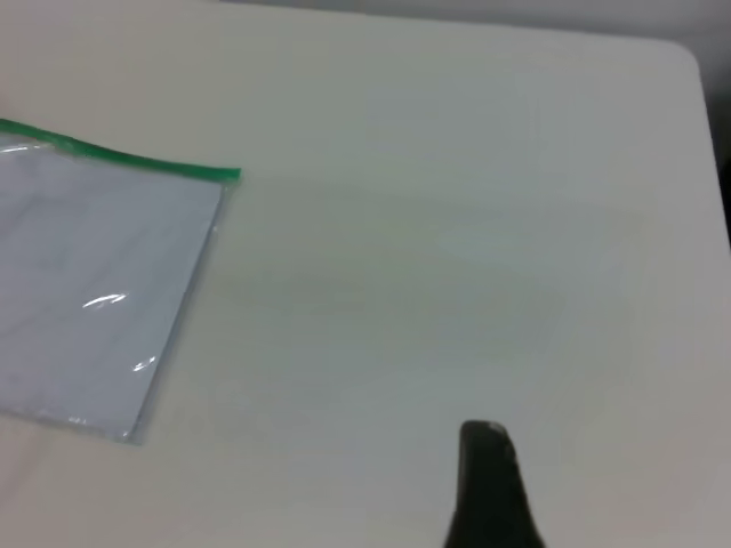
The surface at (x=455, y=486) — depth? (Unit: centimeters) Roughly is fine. 48 cm
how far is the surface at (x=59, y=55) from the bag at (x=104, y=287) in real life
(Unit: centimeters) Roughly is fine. 26 cm
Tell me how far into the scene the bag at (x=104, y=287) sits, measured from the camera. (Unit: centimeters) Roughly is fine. 54 cm
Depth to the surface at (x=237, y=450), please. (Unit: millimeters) 490 mm
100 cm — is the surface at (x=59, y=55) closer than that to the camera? yes
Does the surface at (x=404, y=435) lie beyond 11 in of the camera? yes
